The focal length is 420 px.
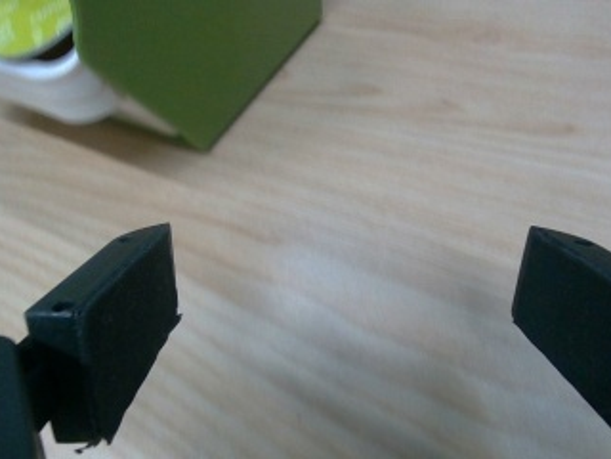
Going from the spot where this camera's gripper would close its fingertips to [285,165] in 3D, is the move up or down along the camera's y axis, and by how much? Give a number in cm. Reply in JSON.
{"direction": "up", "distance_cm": 3.4}

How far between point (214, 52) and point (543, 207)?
14.0 cm

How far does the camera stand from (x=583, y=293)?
75 mm

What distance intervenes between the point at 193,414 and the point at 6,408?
3.43 inches

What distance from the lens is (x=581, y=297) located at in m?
0.075

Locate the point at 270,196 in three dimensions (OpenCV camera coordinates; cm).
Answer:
(-1.4, -1.4, 16.8)

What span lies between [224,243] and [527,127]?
0.133 metres

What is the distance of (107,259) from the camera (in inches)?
2.73

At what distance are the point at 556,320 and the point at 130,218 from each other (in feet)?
0.499

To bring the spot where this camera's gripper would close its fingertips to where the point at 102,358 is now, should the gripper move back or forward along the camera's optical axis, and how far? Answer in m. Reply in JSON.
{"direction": "back", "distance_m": 0.055}

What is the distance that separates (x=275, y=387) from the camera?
12.4cm

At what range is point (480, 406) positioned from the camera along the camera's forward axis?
114mm

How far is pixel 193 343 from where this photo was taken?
5.34 inches

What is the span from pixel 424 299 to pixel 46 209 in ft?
0.531

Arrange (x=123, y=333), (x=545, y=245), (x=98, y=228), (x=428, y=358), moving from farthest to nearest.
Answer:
(x=98, y=228), (x=428, y=358), (x=545, y=245), (x=123, y=333)

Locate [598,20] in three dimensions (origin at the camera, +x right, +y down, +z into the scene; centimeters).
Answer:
(14.8, -10.6, 20.9)

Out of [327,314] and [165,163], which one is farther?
[165,163]

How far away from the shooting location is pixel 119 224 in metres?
0.170

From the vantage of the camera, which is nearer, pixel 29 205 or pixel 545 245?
pixel 545 245

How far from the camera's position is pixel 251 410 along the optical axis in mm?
121

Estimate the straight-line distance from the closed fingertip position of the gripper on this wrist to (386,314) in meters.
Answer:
0.034

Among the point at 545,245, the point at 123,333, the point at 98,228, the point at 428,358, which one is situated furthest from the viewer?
the point at 98,228

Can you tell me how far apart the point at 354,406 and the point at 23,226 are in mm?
155

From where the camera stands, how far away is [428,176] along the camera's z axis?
163 mm

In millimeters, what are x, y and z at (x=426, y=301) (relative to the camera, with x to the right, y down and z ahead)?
(39, 23, 134)

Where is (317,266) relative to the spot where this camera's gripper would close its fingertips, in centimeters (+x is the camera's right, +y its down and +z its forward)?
(-0.4, 0.7, 3.4)

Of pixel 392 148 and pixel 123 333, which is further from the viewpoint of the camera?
pixel 392 148
